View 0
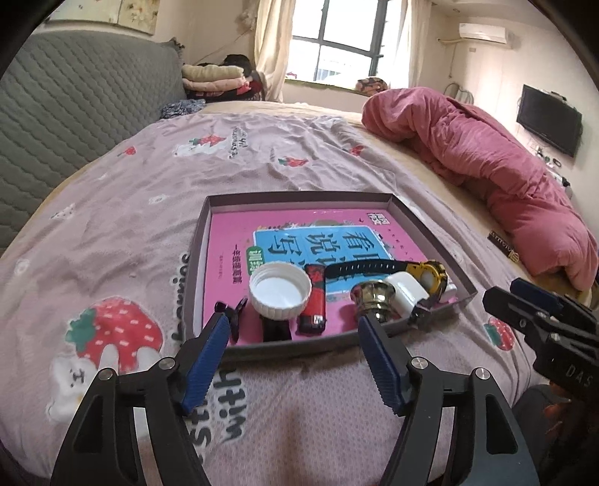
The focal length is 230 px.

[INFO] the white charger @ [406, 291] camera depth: 21cm.
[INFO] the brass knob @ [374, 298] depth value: 19cm.
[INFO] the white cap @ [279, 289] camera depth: 19cm.
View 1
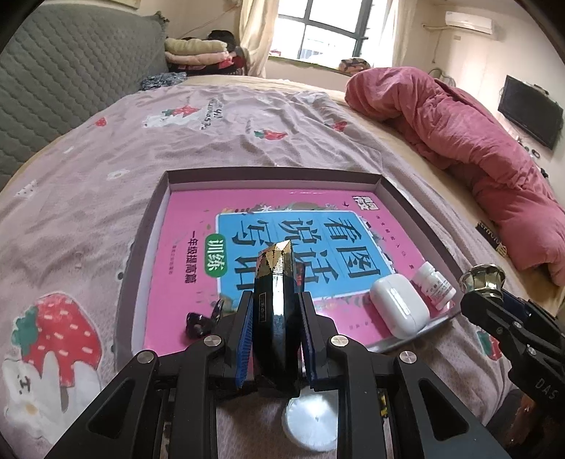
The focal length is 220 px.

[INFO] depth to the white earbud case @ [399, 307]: 15cm.
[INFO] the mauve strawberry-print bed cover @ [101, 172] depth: 26cm.
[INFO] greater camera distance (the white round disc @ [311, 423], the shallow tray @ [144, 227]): The shallow tray.
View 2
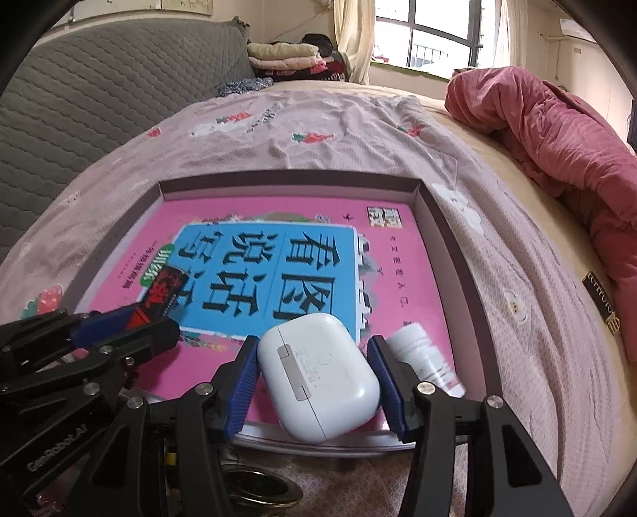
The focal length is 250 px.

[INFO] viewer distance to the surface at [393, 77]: 187cm.
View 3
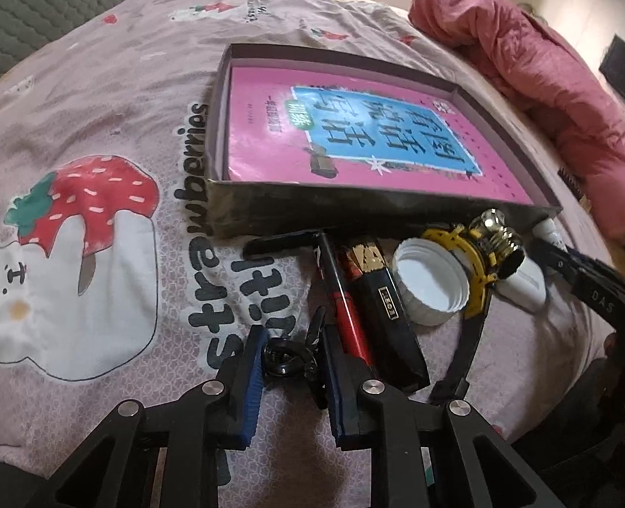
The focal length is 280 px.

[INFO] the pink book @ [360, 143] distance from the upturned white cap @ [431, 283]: 12cm.
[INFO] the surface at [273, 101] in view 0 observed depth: 208cm.
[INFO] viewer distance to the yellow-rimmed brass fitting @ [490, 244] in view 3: 14cm.
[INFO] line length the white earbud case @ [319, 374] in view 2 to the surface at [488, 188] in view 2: 33cm.
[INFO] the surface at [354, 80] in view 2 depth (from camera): 176cm.
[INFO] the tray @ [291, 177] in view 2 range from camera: 23cm.
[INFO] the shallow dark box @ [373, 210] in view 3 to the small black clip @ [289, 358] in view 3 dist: 9cm.
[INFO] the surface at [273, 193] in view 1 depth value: 28cm.
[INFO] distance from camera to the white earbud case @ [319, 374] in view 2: 9cm.
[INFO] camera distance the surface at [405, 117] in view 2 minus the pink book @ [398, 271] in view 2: 32cm.
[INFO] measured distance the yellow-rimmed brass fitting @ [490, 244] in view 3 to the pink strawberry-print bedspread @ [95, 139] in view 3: 29cm.
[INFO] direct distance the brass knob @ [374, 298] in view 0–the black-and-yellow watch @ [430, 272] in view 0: 9cm.
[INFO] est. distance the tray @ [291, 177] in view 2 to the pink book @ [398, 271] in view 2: 14cm.
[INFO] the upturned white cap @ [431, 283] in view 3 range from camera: 15cm.
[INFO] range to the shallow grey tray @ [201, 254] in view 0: 24cm.
